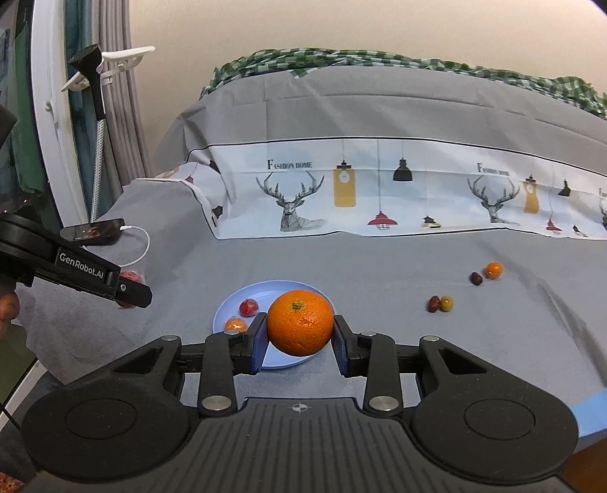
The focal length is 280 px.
**Question:** Based on this photo, what's the distance between the surface at [313, 48] and the printed cloth seen at [379, 197]?
a. 106cm
b. 204cm
c. 55cm
**Answer:** c

**Question:** Based on this photo, what's the distance between the surface at [425, 344] and the surface at [124, 143]?
a. 119cm
b. 60cm
**Answer:** a

**Question:** Based on this photo, what's the distance between the surface at [299, 270] and the surface at [206, 40]?
a. 403cm
b. 192cm
c. 92cm
**Answer:** c

**Question:** Based on this photo, what's the distance between the surface at [397, 258] and the surface at [482, 266]?
a. 6cm
b. 12cm
c. 21cm
**Answer:** c

**Question:** which is nearer, the surface at [482, 266] or the printed cloth seen at [379, 197]
a. the printed cloth seen at [379, 197]
b. the surface at [482, 266]
**Answer:** b

**Question:** 100cm — is the surface at [397, 258] closer than that to the camera?
a. Yes
b. No
**Answer:** a

